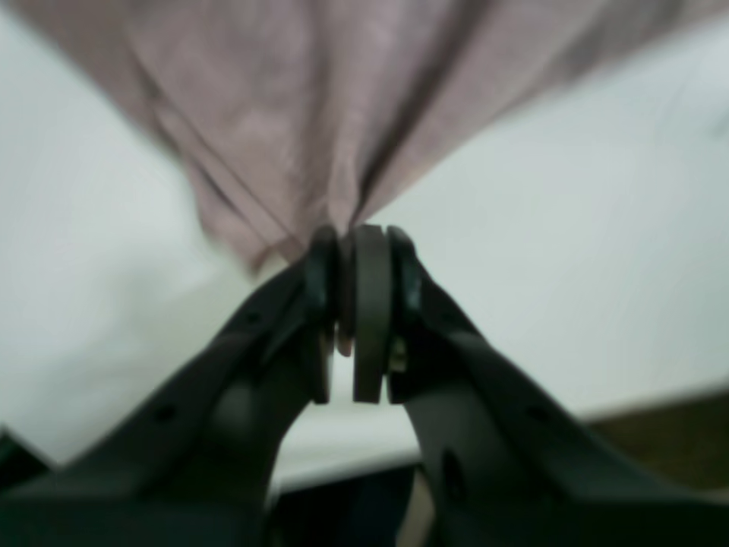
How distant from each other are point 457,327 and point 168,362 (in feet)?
0.66

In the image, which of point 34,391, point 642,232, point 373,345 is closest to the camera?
point 373,345

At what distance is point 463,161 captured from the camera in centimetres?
13.0

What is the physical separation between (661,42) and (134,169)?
6.94 inches

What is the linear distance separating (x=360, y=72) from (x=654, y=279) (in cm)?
11.2

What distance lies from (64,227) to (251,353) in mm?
178

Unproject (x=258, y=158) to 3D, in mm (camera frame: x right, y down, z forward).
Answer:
(-37, -41, 146)

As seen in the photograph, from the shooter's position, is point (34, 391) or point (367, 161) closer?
point (367, 161)

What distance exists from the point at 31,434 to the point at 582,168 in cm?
46.1

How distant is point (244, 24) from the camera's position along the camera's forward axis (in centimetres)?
12.4

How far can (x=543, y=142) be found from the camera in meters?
0.12

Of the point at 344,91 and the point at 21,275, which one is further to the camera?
the point at 21,275

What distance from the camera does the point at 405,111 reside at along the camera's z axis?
0.413 feet

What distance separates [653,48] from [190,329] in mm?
211

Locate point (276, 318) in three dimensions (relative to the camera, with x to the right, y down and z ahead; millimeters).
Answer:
(-18, 9, 84)

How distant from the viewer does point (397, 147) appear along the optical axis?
0.432 ft

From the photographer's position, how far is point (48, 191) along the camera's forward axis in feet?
0.61

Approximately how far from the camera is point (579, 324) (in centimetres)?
14.8

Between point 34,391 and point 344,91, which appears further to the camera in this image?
point 34,391

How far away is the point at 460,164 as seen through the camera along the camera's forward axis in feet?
0.43

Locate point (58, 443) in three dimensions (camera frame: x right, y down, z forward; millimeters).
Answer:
(-267, 148, 349)

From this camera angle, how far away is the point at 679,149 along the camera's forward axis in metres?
0.11

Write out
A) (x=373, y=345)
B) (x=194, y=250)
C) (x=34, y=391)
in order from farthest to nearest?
(x=34, y=391) → (x=194, y=250) → (x=373, y=345)
